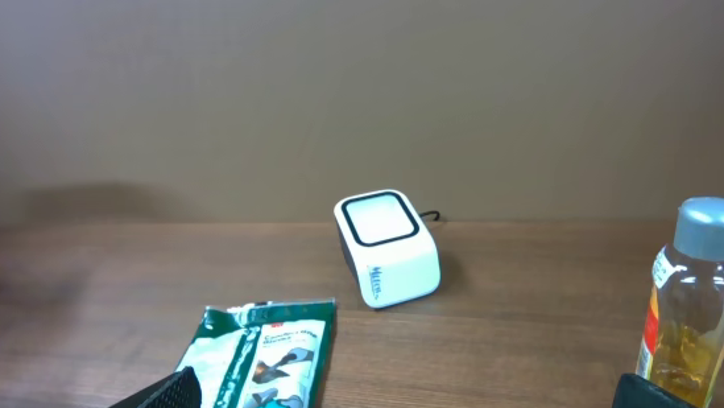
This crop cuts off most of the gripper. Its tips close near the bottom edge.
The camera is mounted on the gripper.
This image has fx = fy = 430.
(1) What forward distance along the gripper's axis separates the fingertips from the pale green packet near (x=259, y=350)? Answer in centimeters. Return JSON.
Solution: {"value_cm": 23.4}
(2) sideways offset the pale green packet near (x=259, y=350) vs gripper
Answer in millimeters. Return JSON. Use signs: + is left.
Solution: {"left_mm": 134}
